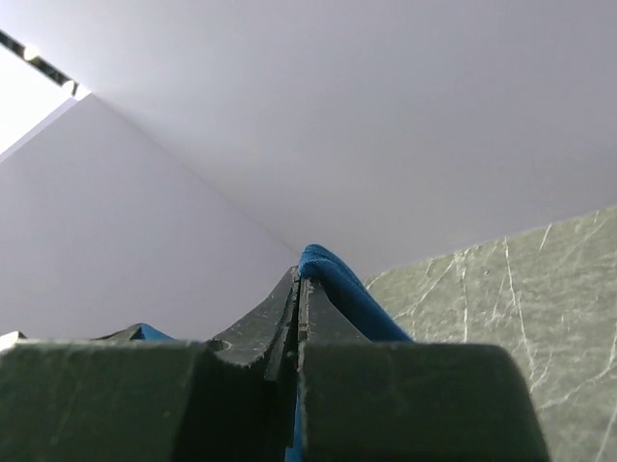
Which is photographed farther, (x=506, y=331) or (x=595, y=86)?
(x=506, y=331)

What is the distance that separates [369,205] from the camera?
35.12 inches

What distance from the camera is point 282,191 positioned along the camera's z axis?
0.96 m

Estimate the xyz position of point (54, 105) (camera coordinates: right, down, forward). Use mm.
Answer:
(-671, -317, 962)

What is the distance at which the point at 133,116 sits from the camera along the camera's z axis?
95.6cm

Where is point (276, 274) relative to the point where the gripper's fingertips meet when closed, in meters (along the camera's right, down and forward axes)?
(-0.113, 0.117, 0.976)

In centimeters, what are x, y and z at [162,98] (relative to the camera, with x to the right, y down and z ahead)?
(-35.5, -30.1, 87.0)

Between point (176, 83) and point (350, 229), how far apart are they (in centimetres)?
53.2

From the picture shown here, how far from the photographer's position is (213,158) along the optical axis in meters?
0.96

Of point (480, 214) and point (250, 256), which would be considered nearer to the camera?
point (480, 214)

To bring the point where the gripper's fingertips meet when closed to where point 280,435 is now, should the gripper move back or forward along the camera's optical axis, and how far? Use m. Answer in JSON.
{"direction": "back", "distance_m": 0.077}

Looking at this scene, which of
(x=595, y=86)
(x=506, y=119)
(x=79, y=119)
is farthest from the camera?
(x=79, y=119)

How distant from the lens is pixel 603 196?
2.165ft

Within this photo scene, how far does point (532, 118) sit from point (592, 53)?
116 millimetres

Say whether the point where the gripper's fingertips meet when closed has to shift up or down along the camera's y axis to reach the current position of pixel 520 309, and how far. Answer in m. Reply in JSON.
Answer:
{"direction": "down", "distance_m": 0.125}

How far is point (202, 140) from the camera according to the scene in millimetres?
927

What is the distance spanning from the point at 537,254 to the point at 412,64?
1.403 ft

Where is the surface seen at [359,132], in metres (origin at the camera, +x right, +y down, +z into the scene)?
(0.084, -0.190, 0.745)

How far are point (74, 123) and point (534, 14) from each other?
0.97 meters

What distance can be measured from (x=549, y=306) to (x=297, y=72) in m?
0.60

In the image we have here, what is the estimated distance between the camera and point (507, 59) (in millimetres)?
550

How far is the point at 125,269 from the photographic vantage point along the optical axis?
88.6 centimetres

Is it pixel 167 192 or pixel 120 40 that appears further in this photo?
pixel 167 192

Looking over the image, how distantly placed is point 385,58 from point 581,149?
353 millimetres

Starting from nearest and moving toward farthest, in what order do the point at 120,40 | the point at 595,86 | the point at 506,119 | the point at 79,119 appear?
1. the point at 595,86
2. the point at 506,119
3. the point at 120,40
4. the point at 79,119

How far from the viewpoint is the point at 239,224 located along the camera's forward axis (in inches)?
43.20

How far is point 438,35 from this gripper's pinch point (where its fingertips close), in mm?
545
